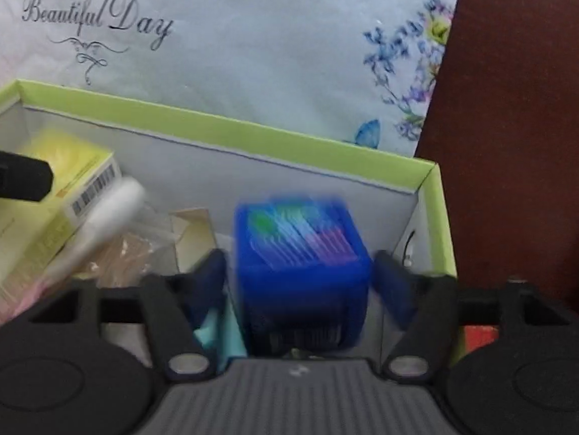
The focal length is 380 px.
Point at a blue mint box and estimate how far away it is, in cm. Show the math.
Pixel: (312, 308)
Edge pixels: (236, 279), (370, 272)
Size in pixels = sqrt((370 - 236)**2 + (279 - 272)**2) = 134 px
Real size ~ 4.5 cm
Depth = focal length * real size / size in pixels = 380 * 4.5 / 134 = 12.8 cm
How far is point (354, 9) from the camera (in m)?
0.18
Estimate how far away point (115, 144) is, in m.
0.21
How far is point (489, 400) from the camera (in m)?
0.04
